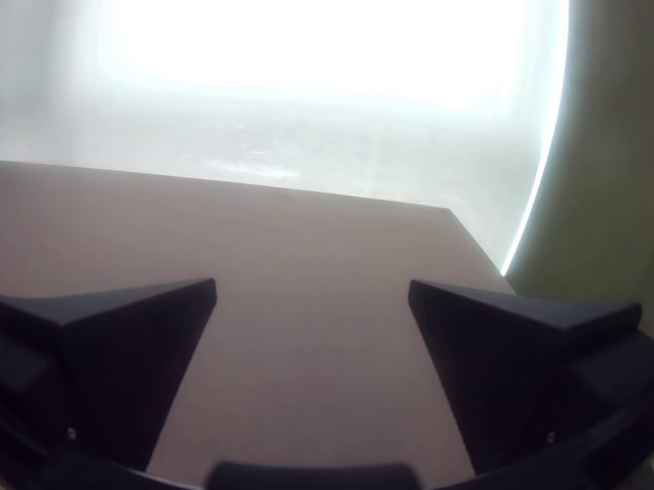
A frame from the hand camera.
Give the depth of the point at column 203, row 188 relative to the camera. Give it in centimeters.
50.4 centimeters
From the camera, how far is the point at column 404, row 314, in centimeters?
29.7 centimeters
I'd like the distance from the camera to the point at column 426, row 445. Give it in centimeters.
17.5 centimeters
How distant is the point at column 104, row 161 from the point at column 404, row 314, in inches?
31.1 inches
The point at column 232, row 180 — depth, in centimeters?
67.0 centimeters
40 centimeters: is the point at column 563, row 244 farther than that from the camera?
yes
